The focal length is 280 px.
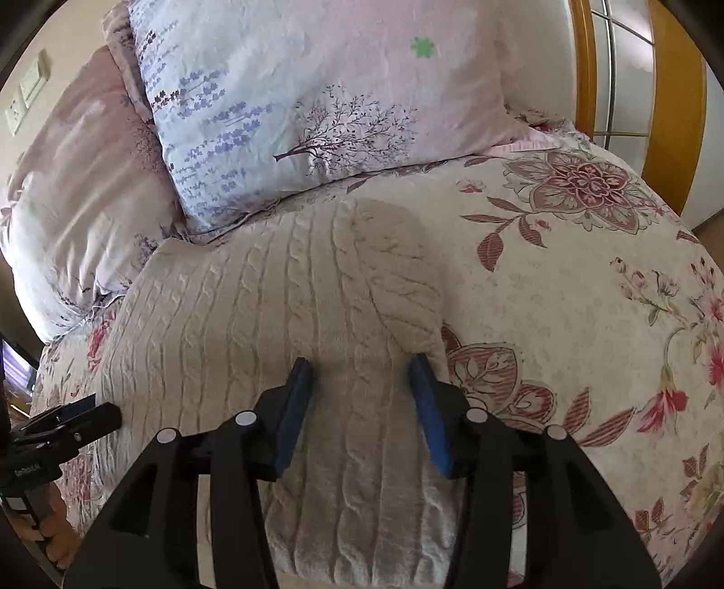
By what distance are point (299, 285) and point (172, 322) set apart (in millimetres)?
98

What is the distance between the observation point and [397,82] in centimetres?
19.6

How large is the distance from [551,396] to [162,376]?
222 mm

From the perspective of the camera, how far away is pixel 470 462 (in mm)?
61

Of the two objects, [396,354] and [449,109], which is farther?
[449,109]

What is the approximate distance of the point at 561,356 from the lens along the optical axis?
0.122 meters

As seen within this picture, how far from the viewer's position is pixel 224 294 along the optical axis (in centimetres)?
16.3

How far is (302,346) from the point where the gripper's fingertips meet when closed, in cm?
3.2

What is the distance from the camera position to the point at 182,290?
6.95 inches

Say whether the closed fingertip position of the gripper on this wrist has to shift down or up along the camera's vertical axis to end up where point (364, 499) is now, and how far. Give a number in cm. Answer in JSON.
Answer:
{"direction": "down", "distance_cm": 4.2}

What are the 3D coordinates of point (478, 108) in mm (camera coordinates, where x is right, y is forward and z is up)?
(121, 223, 190)

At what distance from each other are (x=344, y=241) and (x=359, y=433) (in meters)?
0.110

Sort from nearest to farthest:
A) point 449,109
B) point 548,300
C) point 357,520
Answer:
point 357,520
point 548,300
point 449,109

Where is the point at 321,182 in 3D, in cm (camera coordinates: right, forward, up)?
(-4.3, 28.5, 12.0)

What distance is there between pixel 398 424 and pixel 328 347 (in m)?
0.048

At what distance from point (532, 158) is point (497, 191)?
9.7 cm

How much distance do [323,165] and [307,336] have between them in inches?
7.78

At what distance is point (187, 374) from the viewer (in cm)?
13.4

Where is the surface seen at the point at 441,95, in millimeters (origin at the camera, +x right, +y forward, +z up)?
(75, 205, 185)

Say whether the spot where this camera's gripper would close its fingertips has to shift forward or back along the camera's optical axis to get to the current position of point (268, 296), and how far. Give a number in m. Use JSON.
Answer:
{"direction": "forward", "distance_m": 0.026}

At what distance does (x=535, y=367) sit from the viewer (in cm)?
12.4

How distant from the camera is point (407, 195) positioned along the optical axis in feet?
0.813

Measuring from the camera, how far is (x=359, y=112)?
0.217 meters

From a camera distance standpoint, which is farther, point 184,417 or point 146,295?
point 146,295

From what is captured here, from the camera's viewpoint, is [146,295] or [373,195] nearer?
[146,295]

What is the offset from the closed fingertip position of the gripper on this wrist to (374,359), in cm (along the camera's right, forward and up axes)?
(0.5, -0.7, 0.7)

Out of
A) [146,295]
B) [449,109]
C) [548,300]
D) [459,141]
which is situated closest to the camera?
[548,300]
